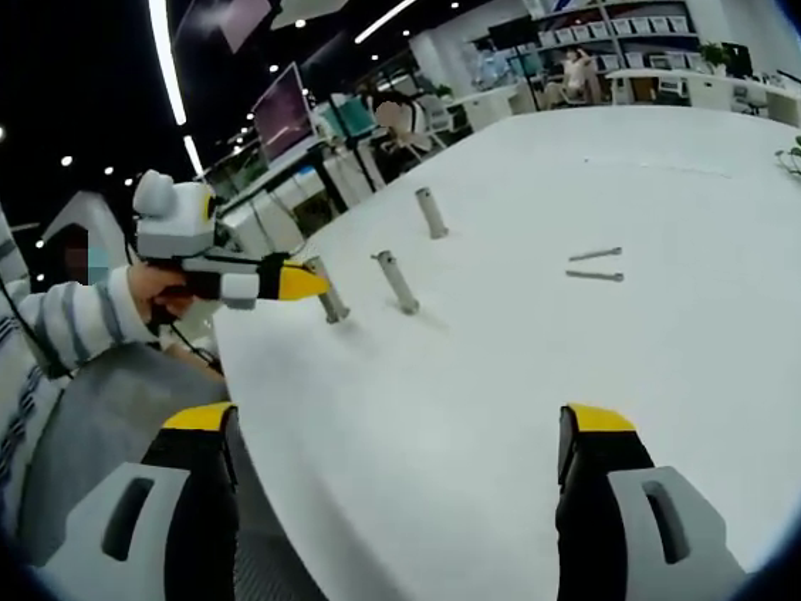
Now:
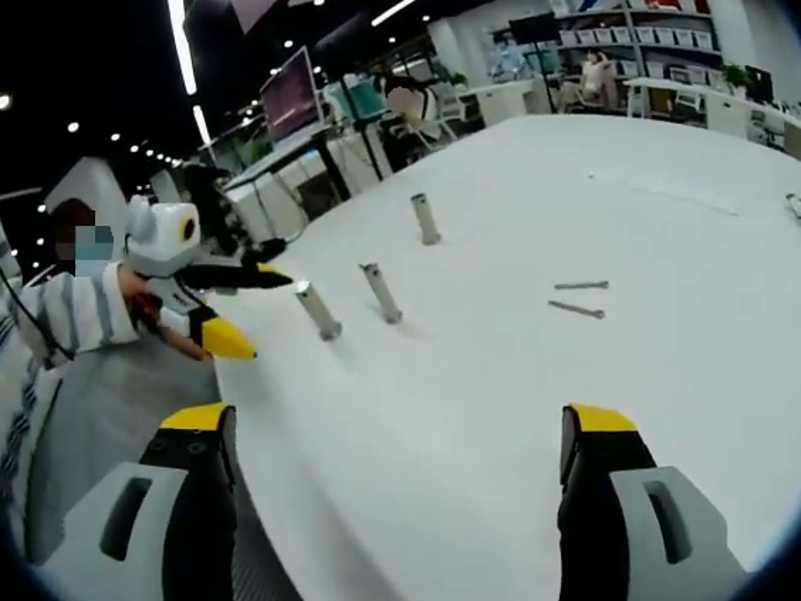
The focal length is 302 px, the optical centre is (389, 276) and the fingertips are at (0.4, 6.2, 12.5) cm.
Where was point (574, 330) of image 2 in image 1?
[590, 300]
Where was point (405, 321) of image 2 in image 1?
[422, 311]
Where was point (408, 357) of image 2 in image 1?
[423, 346]
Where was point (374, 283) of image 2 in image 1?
[388, 271]
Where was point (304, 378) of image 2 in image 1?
[320, 374]
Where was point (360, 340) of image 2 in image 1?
[375, 332]
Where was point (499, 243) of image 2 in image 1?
[506, 228]
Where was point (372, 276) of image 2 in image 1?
[387, 263]
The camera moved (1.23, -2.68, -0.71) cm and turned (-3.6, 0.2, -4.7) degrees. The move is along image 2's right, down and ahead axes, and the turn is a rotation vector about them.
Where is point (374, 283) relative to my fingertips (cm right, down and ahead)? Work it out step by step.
In image 1: (388, 271)
Lens distortion: small
Without the rotation = (388, 271) rotated by (3.6, -0.2, 4.7) degrees = (388, 252)
Disparity in y = 252 − 283 = -31 px
Pixels from centre = 252 − 276 = -24 px
Depth = (focal length × move down − pixels from centre × move ahead) ÷ disparity = (302 × (-2.68) − (-24) × (-0.71)) ÷ (-31) = (-809.36 − 17.04) ÷ (-31) = -826.4 ÷ (-31) = 26.7 cm
Right of the camera = (x − centre x) × depth ÷ focal length = (374 − 389) × 26.7 ÷ 302 = -1.3 cm
Down from the camera = (y − centre y) × depth ÷ focal length = (283 − 276) × 26.7 ÷ 302 = 0.6 cm
From the fingertips = (right, down, depth) − fingertips = (-1.3, 0.6, 26.7) − (0.4, 6.2, 12.5) = (-1.7, -5.6, 14.2) cm
Would the fingertips close on that exact spot? no
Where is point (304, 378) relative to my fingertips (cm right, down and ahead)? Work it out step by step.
In image 1: (320, 374)
Lens distortion: too large to triangulate
Estimated depth ≈ 26.5 cm
Right of the camera ≈ -8.0 cm
Down from the camera ≈ 9.6 cm
From the fingertips = (right, down, depth) − fingertips = (-8.0, 9.6, 26.5) − (0.4, 6.2, 12.5) = (-8.4, 3.4, 14.0) cm
Would the fingertips close on that exact spot? no
